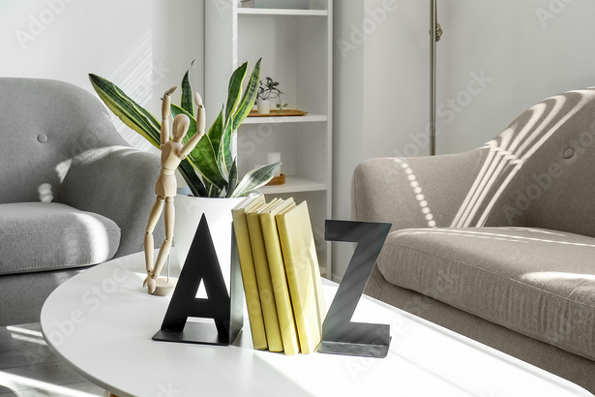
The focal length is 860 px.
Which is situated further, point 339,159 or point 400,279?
point 339,159

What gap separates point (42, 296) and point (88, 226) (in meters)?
0.23

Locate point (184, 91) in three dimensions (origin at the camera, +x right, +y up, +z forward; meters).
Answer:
(-0.26, 0.25, 2.00)

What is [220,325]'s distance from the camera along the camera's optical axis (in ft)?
4.88

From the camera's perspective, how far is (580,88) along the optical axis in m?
2.90

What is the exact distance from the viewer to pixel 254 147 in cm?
380

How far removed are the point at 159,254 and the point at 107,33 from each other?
1.93 m

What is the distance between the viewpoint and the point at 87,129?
296 cm

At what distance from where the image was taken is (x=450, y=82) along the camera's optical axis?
11.8 ft

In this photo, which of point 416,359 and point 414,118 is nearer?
point 416,359

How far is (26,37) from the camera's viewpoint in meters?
3.34

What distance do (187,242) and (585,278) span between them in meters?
0.87

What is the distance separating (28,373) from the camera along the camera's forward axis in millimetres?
2588

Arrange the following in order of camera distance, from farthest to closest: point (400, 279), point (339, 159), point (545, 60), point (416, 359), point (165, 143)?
point (339, 159), point (545, 60), point (400, 279), point (165, 143), point (416, 359)

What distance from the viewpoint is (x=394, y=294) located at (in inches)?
96.5

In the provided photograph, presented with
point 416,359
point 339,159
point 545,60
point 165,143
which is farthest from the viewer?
point 339,159

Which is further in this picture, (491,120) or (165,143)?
(491,120)

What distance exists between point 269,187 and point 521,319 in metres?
1.74

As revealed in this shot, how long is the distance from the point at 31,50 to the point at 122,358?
225 centimetres

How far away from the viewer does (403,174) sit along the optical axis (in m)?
2.57

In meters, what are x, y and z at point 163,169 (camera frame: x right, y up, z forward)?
(-0.27, 0.06, 1.76)

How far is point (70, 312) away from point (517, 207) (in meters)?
1.56

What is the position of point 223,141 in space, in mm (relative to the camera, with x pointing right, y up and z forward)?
(-159, 123, 1863)
